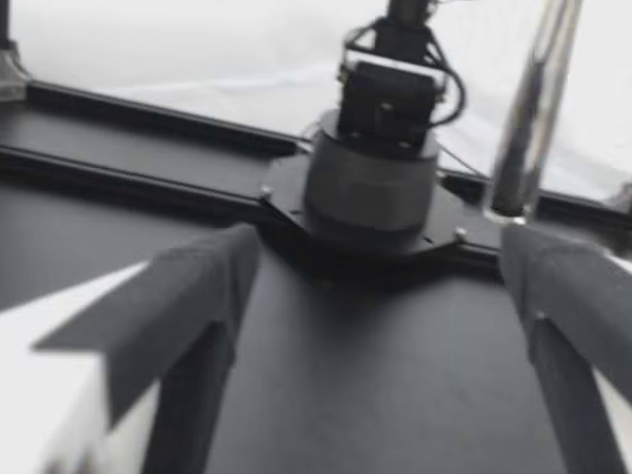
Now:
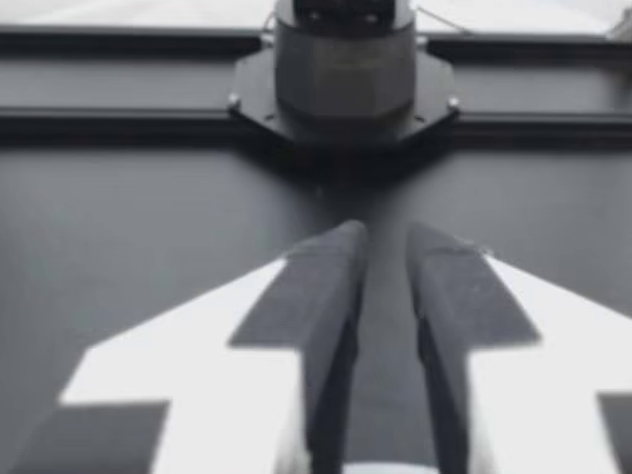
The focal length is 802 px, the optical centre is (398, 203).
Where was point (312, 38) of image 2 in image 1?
[348, 151]
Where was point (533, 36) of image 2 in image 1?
[539, 191]
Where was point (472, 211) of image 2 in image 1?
[460, 329]
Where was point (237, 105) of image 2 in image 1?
[268, 196]
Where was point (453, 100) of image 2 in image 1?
[460, 230]
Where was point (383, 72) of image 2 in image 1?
[403, 192]
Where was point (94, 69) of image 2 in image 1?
[145, 142]
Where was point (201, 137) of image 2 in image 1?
[230, 218]
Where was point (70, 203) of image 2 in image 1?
[104, 251]
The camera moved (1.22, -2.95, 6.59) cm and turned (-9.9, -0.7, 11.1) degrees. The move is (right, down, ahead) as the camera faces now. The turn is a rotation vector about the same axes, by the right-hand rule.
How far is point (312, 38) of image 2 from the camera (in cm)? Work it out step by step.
In image 1: (348, 151)
Lens distortion: small
With the camera's turn undone = (348, 151) rotated by (9.9, 0.7, -11.1) degrees = (334, 20)
Parallax in x = 334 − 312 = 22 px
Pixels from centre = 334 − 398 = -64 px
Depth = (focal length × move right − pixels from centre × move ahead) / parallax = (802 × 1.22 − (-64) × 6.59) / 22 = (978.44 − (-421.76)) / 22 = 1400.2 / 22 = 63.6 cm
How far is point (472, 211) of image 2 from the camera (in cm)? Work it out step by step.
In image 1: (460, 329)
Lens distortion: small
With the camera's turn undone = (460, 329) rotated by (9.9, 0.7, -11.1) degrees = (479, 175)
Parallax in y = 175 − 211 = -36 px
Pixels from centre = 175 − 203 = -28 px
Depth = (focal length × move down − pixels from centre × move ahead) / parallax = (802 × (-2.95) − (-28) × 6.59) / (-36) = (-2365.9 − (-184.52)) / (-36) = -2181.38 / (-36) = 60.6 cm
